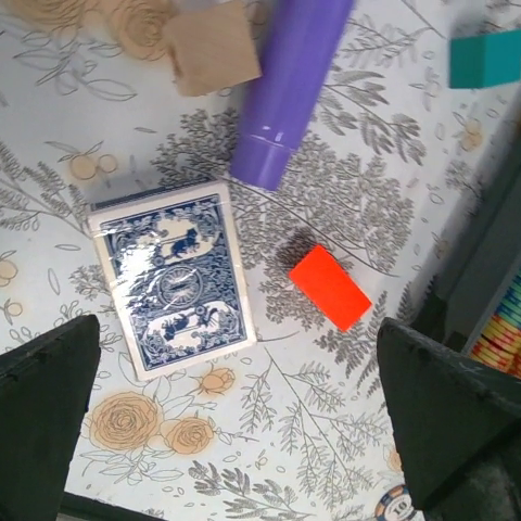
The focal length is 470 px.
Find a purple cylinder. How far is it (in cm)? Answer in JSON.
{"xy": [307, 22], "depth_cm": 19.2}
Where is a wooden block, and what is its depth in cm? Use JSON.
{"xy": [208, 33], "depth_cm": 18.1}
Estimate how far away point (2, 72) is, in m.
0.190
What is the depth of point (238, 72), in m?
0.189
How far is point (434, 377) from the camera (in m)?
0.099
